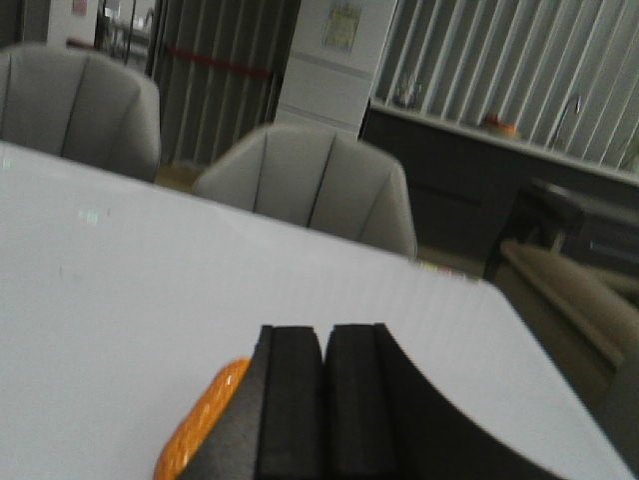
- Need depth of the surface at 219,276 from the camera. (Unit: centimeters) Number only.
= 64.1
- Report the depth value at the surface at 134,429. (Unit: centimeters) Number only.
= 36.7
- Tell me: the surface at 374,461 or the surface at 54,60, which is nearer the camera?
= surface at 374,461
